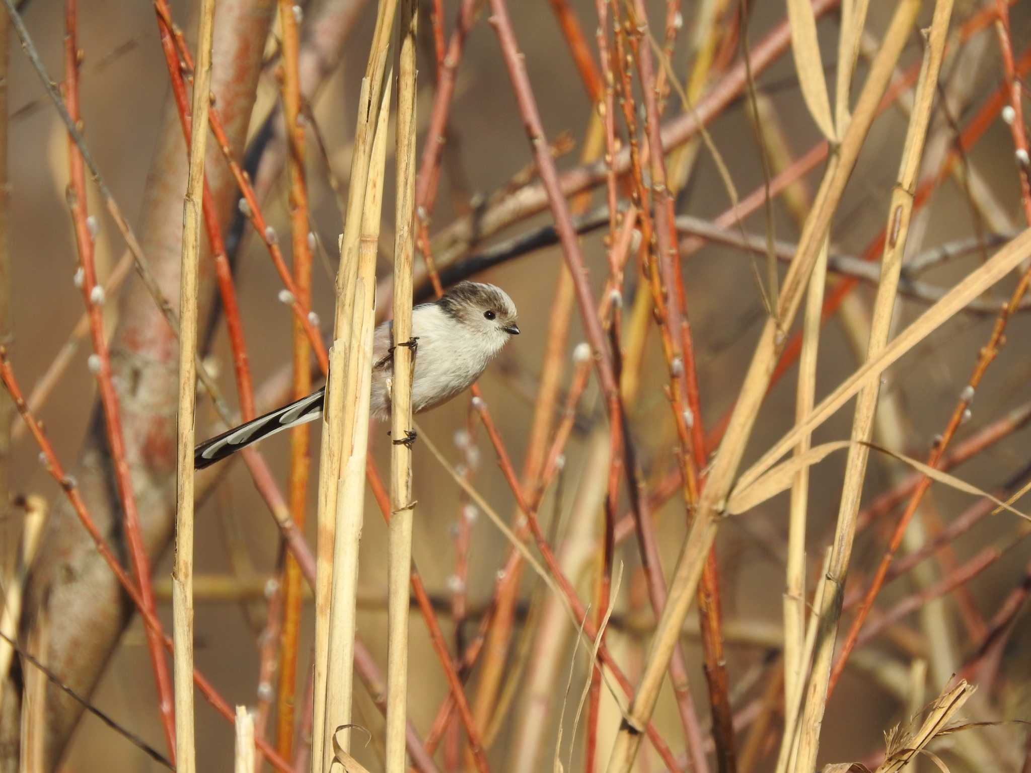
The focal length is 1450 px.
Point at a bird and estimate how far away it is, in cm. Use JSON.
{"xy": [435, 364], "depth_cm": 54.0}
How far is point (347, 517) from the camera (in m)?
0.36
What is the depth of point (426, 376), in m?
0.54
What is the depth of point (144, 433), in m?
0.50
